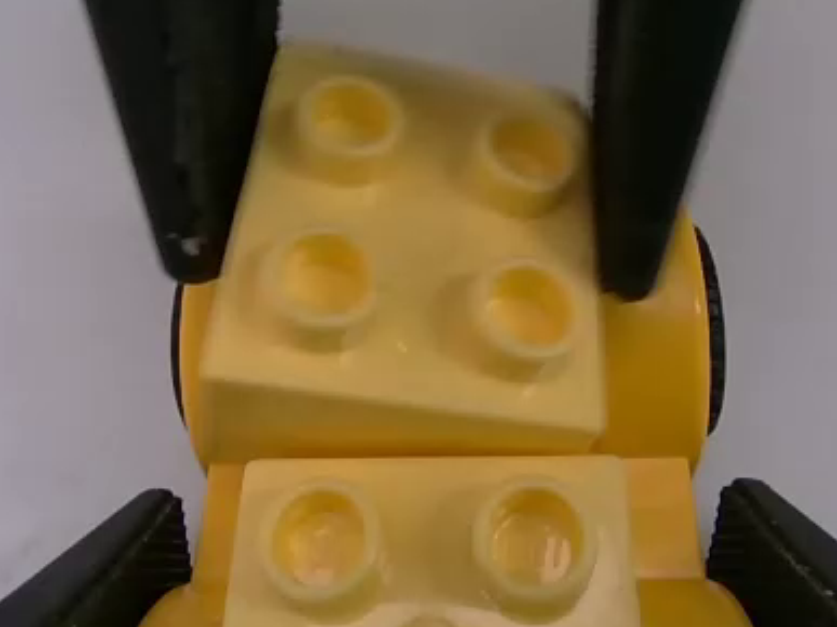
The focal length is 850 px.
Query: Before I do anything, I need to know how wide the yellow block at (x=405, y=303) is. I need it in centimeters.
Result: 3.2cm.
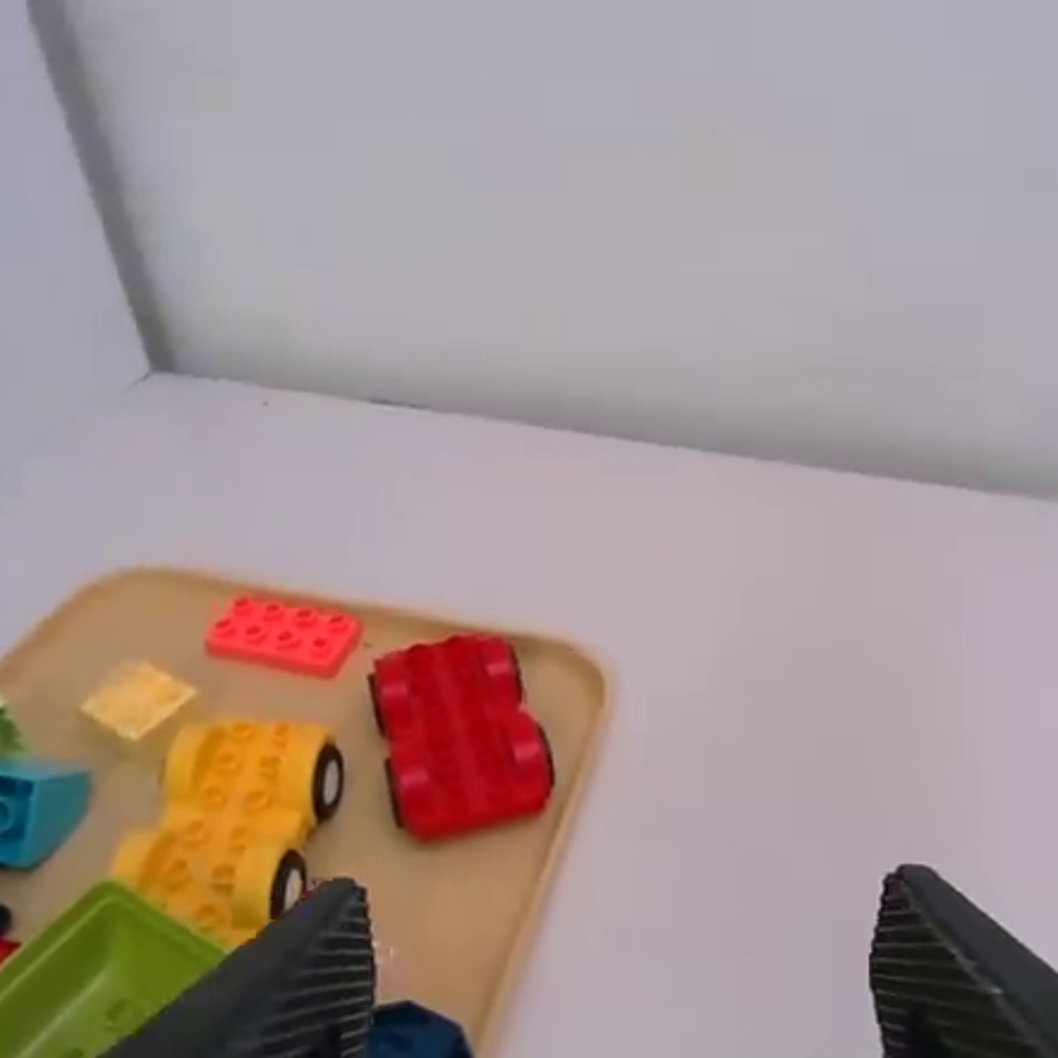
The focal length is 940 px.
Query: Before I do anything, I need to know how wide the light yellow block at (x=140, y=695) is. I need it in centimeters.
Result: 3.1cm.
